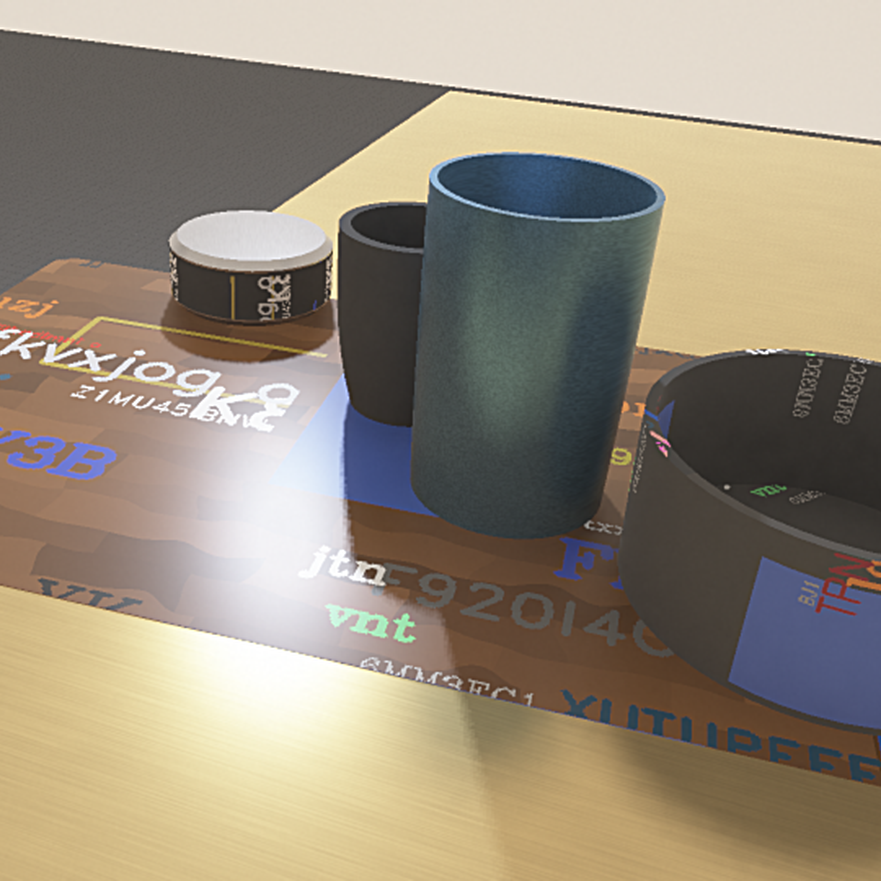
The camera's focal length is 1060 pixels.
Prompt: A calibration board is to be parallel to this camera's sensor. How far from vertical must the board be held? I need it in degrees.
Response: 30°

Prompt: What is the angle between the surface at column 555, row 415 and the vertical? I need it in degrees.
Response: 1°

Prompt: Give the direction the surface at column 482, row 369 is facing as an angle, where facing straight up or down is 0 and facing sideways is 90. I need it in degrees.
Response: 89°

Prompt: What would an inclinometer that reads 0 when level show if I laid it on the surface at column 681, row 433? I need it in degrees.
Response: 89°

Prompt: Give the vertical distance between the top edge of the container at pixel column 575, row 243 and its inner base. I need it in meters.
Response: 0.117 metres

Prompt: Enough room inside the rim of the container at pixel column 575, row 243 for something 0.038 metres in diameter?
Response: yes

